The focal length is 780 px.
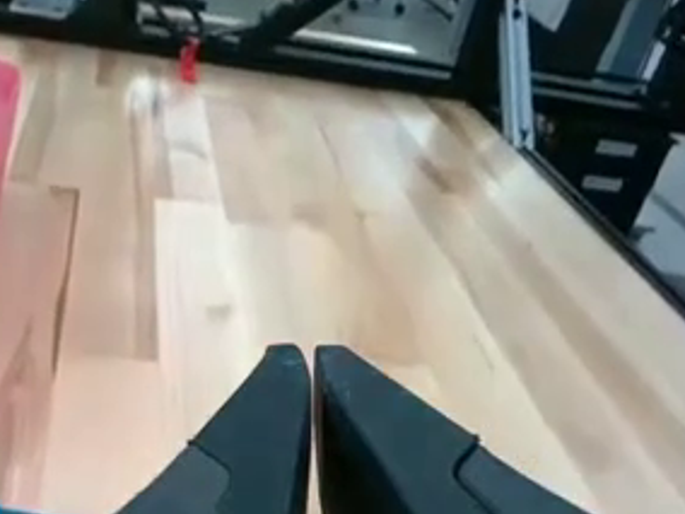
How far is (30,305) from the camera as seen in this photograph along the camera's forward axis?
34.7cm

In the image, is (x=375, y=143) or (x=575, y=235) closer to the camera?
(x=575, y=235)

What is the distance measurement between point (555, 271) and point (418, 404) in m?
0.447

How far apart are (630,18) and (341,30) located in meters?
1.821

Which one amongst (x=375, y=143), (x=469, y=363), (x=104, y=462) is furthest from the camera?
(x=375, y=143)

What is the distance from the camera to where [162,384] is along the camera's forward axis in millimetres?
325

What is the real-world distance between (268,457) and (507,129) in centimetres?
68.7

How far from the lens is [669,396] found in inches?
16.56

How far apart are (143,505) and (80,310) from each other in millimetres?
311

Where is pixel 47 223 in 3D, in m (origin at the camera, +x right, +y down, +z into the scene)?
(-0.162, -0.018, 0.410)

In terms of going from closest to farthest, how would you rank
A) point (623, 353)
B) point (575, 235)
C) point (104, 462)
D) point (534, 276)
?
point (104, 462), point (623, 353), point (534, 276), point (575, 235)

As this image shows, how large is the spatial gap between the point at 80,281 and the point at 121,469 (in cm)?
12.3

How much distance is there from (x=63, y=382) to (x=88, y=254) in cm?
10.1

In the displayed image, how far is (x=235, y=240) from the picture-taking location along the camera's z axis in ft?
1.464

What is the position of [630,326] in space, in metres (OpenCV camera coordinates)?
(0.163, 0.040, 0.475)

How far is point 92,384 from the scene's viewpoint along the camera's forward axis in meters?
0.313

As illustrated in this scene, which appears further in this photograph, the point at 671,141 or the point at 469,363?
the point at 671,141

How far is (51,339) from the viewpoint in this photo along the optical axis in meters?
0.331

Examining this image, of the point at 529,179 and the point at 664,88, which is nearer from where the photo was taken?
the point at 529,179

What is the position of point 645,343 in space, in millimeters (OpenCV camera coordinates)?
(166, 48, 463)

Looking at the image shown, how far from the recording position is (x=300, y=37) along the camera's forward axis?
30.99 inches

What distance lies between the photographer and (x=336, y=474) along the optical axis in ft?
0.290

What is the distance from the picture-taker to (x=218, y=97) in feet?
2.116
